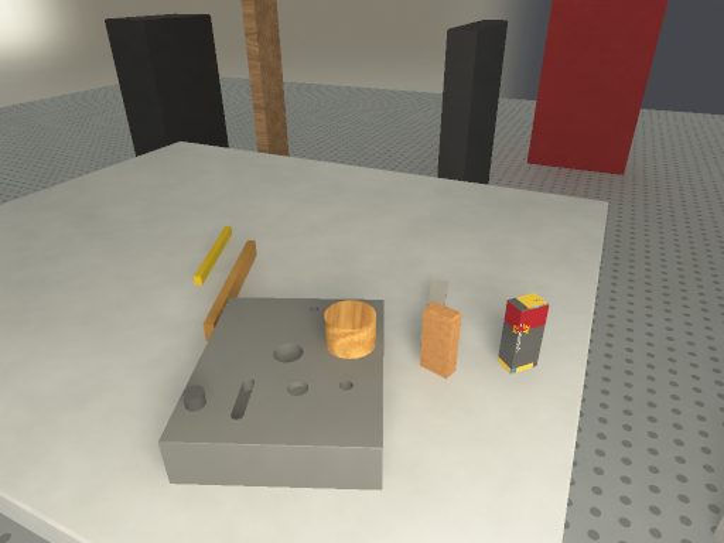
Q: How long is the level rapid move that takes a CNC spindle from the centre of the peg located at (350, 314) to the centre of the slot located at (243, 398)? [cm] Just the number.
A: 9.3
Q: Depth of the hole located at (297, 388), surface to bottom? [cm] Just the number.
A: 0.4
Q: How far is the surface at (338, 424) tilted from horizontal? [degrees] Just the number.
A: 0
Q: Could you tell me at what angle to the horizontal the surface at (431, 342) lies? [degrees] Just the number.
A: 90
